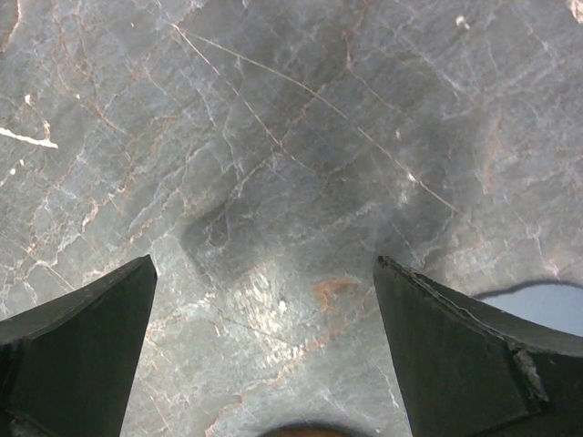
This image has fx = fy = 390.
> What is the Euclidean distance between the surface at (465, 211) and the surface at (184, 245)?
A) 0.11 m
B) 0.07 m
A) 0.11 m
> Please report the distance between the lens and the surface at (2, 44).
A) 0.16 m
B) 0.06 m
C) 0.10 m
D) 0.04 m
A) 0.16 m
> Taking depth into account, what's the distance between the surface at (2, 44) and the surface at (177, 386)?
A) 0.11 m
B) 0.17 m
B) 0.17 m
